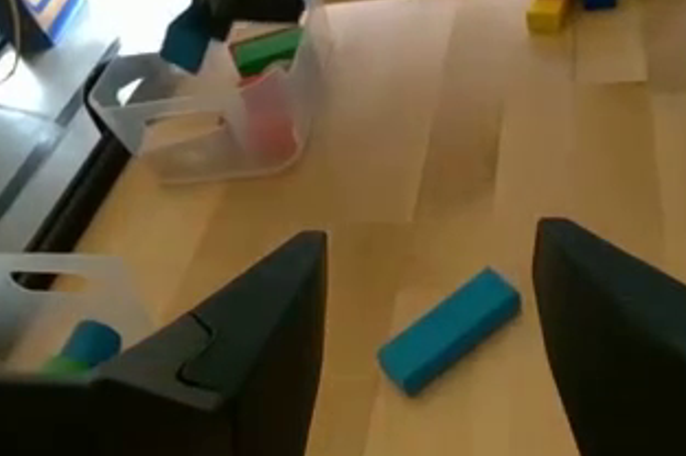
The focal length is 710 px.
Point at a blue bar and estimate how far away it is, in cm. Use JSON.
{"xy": [450, 332], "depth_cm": 35.2}
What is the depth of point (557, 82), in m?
0.493
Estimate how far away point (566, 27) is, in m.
0.538
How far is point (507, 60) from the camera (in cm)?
52.7
